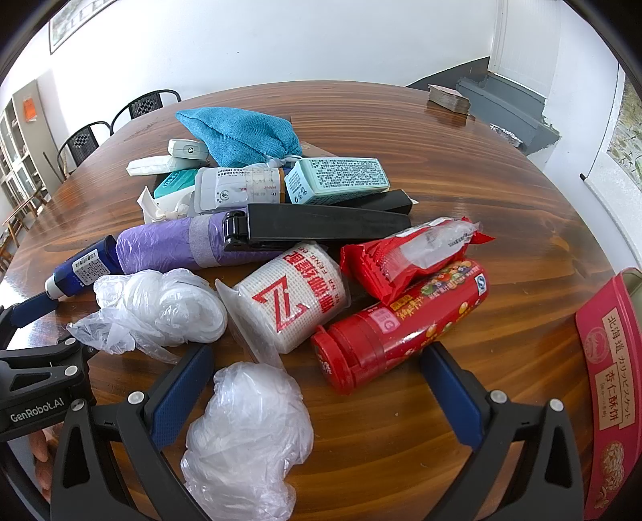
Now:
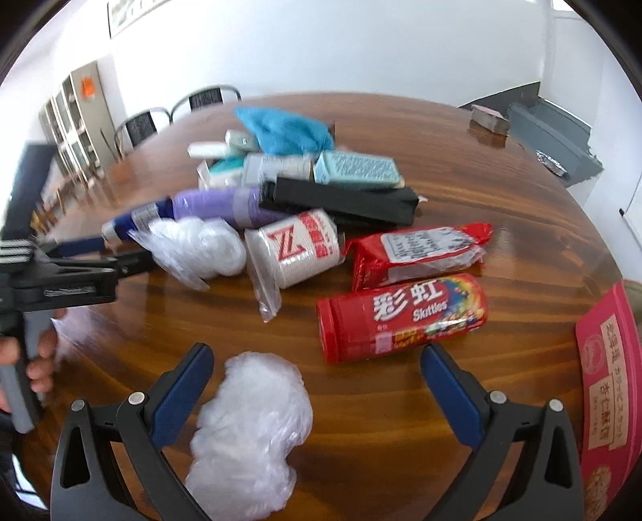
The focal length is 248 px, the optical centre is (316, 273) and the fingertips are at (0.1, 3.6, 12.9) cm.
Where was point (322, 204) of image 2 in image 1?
[313, 235]
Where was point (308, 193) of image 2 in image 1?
[296, 226]
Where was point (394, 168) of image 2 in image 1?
[381, 169]
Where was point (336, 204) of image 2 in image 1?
[330, 232]
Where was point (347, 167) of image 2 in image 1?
[331, 176]
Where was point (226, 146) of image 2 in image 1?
[170, 158]
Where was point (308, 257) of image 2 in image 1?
[312, 316]
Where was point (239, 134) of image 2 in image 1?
[184, 143]
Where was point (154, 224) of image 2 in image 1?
[99, 284]
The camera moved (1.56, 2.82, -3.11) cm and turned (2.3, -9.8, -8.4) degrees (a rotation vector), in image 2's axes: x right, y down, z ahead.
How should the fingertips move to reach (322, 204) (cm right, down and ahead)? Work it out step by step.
In image 1: (313, 235)
Lens distortion: small
With the camera's turn undone = (313, 235) rotated by (-2.3, 9.8, 8.4) degrees = (360, 248)
Parallax in y = 248 - 204 = 44 px
Pixels from centre = 248 - 273 = -25 px
Depth = (focal length * move down - pixels from centre * move ahead) / parallax = (248 * 2.82 - (-25) * (-3.11)) / 44 = (699.36 - 77.75) / 44 = 621.61 / 44 = 14.1 cm
Right of the camera ≈ 0.3 cm
Down from the camera ≈ -4.1 cm
From the fingertips = (right, down, depth) - fingertips = (0.3, -4.1, 14.1) - (0.1, 3.6, 12.9) = (0.2, -7.7, 1.2) cm
If I closed now, would that point be between the fingertips? no
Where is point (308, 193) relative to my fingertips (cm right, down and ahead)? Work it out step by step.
In image 1: (296, 226)
Lens distortion: small
With the camera's turn undone = (296, 226) rotated by (-2.3, 9.8, 8.4) degrees = (345, 237)
Parallax in y = 237 - 193 = 44 px
Pixels from centre = 237 - 273 = -36 px
Depth = (focal length * move down - pixels from centre * move ahead) / parallax = (248 * 2.82 - (-36) * (-3.11)) / 44 = (699.36 - 111.96) / 44 = 587.4 / 44 = 13.3 cm
Right of the camera ≈ -0.4 cm
Down from the camera ≈ -4.5 cm
From the fingertips = (right, down, depth) - fingertips = (-0.4, -4.5, 13.3) - (0.1, 3.6, 12.9) = (-0.5, -8.1, 0.4) cm
If I closed now, would that point be between the fingertips? no
